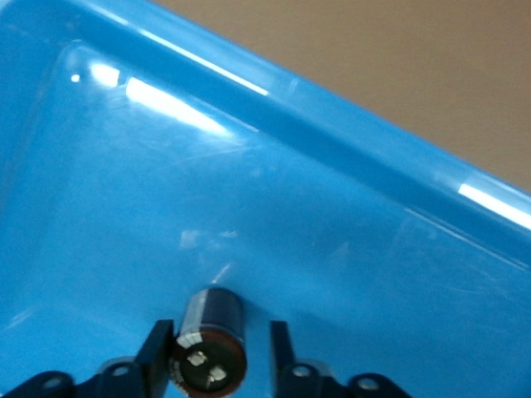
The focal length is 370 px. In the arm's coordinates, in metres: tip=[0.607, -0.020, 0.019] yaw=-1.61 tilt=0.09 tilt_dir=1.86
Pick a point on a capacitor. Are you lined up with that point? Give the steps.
Capacitor: pixel (211, 349)
Spot straight below the gripper: (220, 354)
Error right in the image ≈ 0.001 m
Error up in the image ≈ 0.016 m
Image right, in the arm's axes = (cos(yaw), sin(yaw)) = (cos(-1.61), sin(-1.61)) = (-0.039, -0.999)
Image up, in the arm's axes = (-sin(yaw), cos(yaw)) = (0.999, -0.039)
Move = error right × image right + error up × image up = 0.001 × (-0.039, -0.999) + 0.016 × (0.999, -0.039) = (0.016, -0.002) m
Goal = tip + move = (0.607, -0.020) + (0.016, -0.002) = (0.623, -0.022) m
Length of the move = √(0.016² + (-0.002)²) = 0.016 m
Lined up (within 0.02 m)? 0.016 < 0.02, so yes
